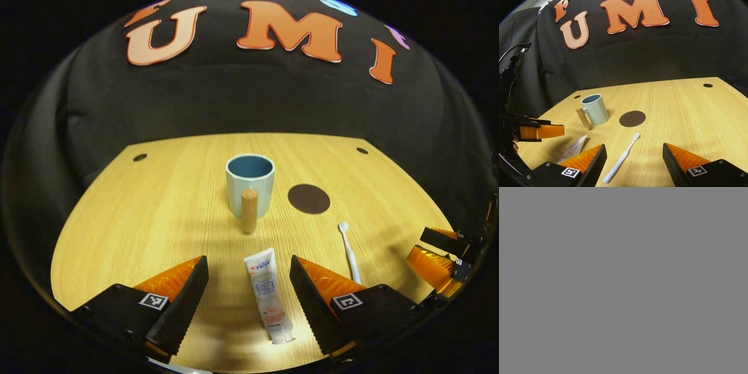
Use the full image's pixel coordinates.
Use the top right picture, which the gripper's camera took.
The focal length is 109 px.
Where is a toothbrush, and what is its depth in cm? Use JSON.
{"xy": [621, 159], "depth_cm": 19.8}
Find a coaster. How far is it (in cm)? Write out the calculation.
Pixel: (631, 118)
Edges: (619, 122), (645, 115)
Apparent size = sqrt((645 - 619)^2 + (122 - 115)^2) = 27 px
True size ≈ 8.7 cm
Depth = focal length * true size / apparent size = 109 * 8.7 / 27 = 35.1 cm
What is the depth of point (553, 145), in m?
0.265
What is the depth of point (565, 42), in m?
0.590
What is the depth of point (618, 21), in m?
0.461
